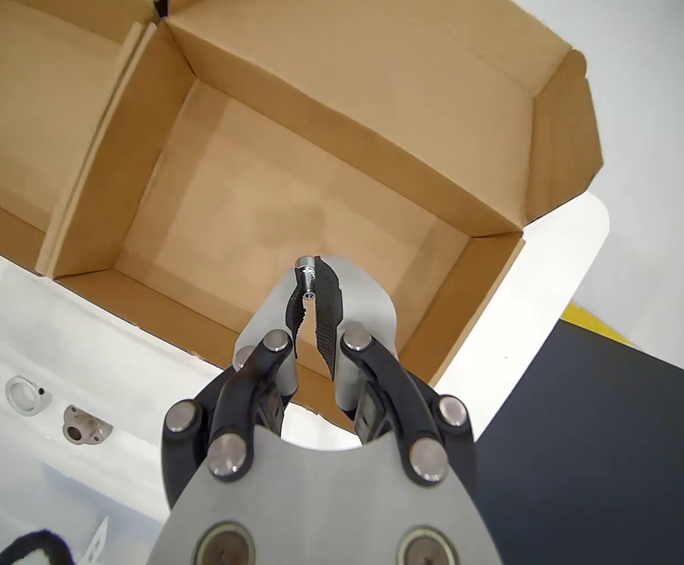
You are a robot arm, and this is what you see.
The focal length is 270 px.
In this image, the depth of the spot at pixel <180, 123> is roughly 0.234 m.
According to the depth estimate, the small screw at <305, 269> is 0.126 m from the camera.
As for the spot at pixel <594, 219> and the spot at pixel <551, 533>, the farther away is the spot at pixel <551, 533>.
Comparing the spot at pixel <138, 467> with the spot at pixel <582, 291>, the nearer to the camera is the spot at pixel <138, 467>.
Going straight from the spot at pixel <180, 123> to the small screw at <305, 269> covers 0.225 m.
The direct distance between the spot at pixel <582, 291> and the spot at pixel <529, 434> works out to 0.710 m.
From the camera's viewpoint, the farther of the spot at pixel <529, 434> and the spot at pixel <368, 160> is the spot at pixel <529, 434>.
